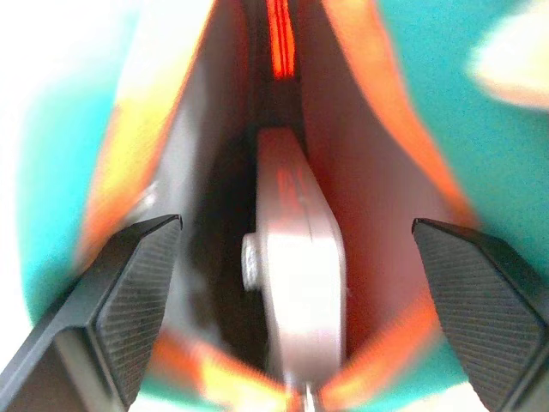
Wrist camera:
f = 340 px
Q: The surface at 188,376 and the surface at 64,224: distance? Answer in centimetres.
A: 6.2 centimetres
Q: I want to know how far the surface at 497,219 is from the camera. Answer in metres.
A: 0.078 metres
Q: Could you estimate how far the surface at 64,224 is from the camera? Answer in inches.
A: 2.7 inches
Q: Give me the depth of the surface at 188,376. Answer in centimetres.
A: 10.4 centimetres
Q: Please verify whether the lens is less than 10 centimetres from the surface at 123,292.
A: Yes
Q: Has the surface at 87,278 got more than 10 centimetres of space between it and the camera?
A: No
